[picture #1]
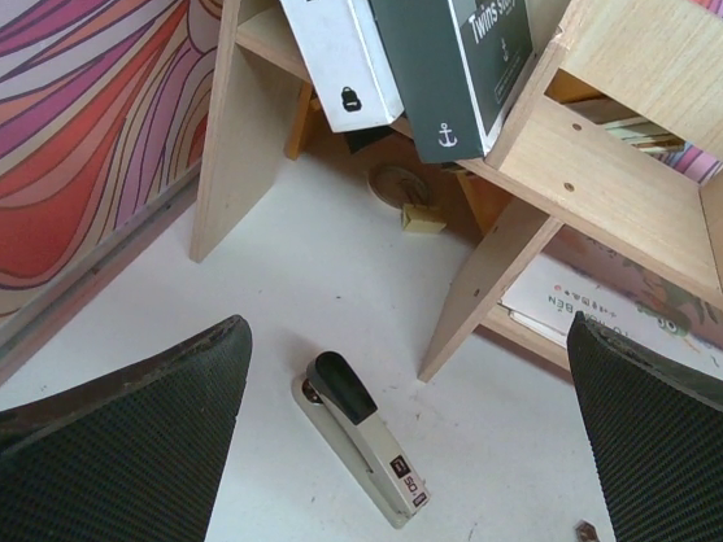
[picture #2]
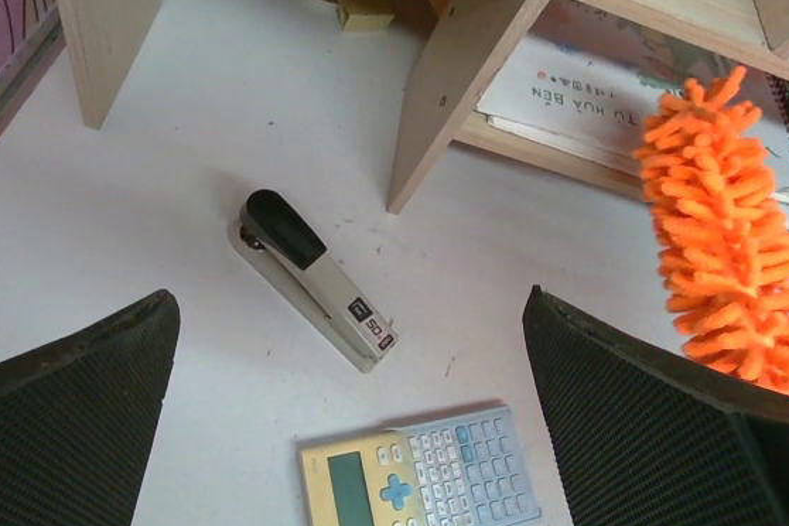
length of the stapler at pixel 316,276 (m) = 0.143
